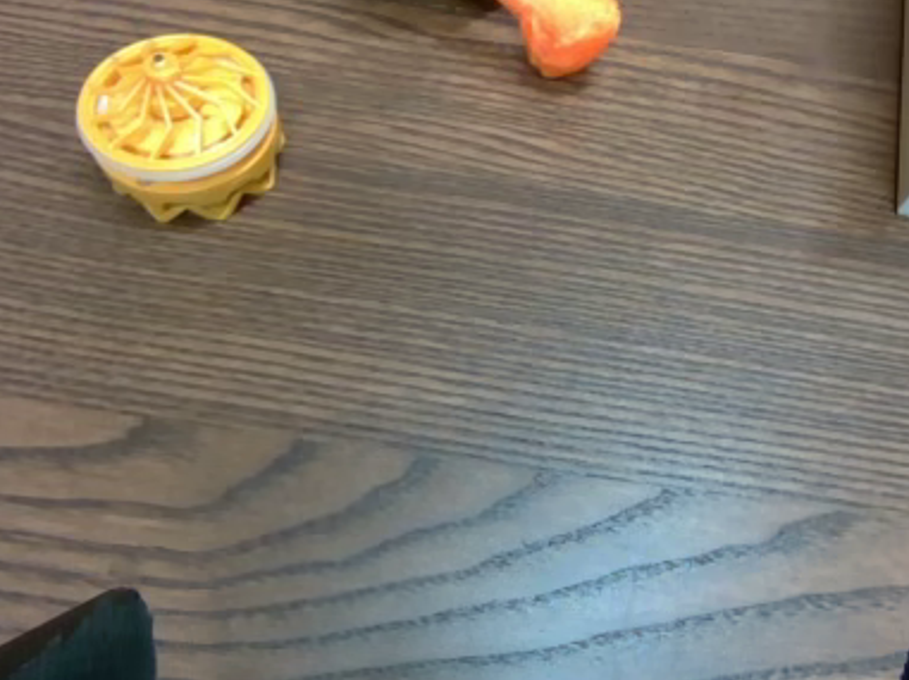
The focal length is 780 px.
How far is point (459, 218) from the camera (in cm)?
23.0
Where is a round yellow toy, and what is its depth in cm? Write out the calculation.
Position in the image: (180, 127)
Opposite edges: (109, 176), (265, 72)
Span in the image = √((265 - 109)² + (176 - 72)²) = 187 px
True span ≈ 5.0 cm
Depth = focal length · true span / span in the image = 780 · 5.0 / 187 = 20.9 cm
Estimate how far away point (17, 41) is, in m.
0.24
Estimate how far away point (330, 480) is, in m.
0.19
